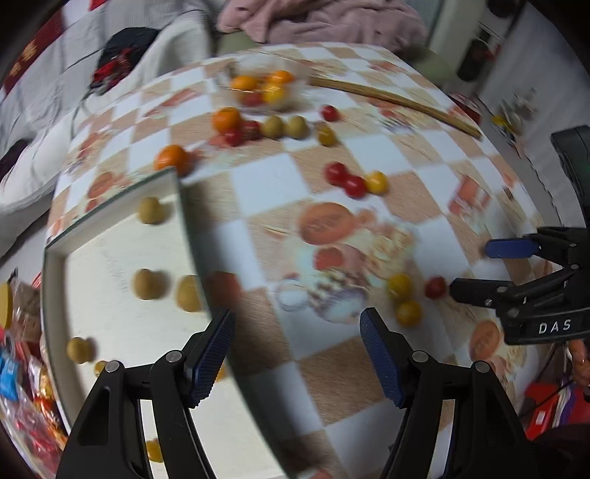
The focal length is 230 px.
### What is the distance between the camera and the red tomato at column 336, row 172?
19.7 centimetres

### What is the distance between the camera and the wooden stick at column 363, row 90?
27.6 centimetres

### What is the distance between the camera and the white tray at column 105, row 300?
15.9 centimetres

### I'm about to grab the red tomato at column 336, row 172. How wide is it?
2.2 centimetres

